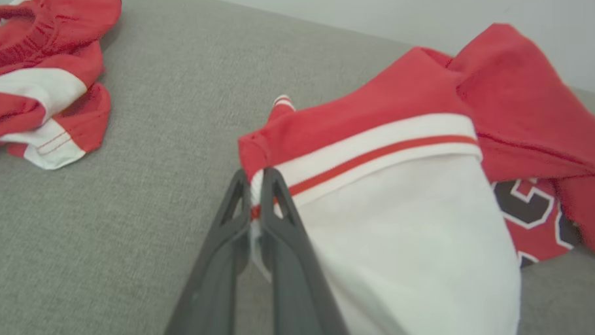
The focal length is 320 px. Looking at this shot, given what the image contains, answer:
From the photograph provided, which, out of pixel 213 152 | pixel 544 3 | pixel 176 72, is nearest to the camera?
pixel 213 152

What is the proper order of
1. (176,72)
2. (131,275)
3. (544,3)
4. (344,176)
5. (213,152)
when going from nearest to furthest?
(344,176) → (131,275) → (213,152) → (176,72) → (544,3)

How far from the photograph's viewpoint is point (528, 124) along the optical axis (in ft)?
0.674

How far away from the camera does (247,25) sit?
339mm

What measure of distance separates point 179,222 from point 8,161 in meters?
0.115

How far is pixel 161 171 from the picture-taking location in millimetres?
184

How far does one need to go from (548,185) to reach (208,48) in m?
0.276

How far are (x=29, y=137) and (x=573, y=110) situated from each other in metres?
0.322

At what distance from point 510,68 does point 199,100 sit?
0.668 ft

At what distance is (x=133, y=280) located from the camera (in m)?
0.145

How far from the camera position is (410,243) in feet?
0.397

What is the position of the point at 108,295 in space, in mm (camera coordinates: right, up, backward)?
(-90, -61, -139)

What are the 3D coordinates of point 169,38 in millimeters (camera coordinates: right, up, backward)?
(-121, 123, -285)

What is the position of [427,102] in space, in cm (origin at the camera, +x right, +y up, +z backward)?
(5.6, 2.8, -14.6)

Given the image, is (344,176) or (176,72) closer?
(344,176)

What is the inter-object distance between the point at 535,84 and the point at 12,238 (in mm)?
311

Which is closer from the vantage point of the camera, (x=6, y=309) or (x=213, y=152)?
(x=6, y=309)

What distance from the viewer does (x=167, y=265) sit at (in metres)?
0.153

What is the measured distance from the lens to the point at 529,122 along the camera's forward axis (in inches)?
8.09

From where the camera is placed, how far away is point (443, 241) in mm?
123

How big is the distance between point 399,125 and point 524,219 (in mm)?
129

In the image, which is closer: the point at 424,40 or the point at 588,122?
the point at 588,122

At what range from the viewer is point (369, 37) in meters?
0.389
